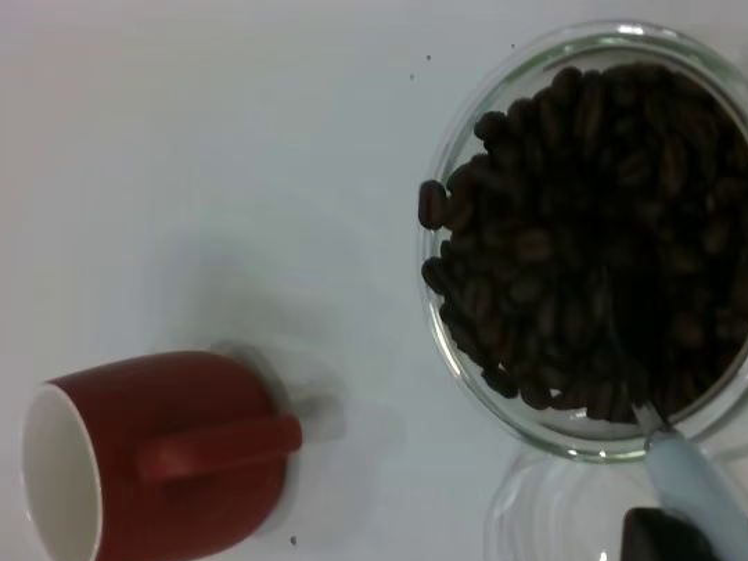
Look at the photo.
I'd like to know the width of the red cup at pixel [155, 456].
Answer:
Roughly 8.8 centimetres.
